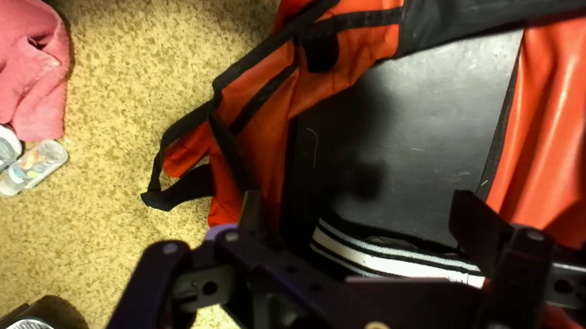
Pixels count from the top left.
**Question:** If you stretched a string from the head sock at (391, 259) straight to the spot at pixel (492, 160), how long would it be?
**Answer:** 153 millimeters

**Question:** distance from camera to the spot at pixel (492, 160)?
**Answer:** 362 millimeters

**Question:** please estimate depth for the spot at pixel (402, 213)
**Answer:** 398 millimeters

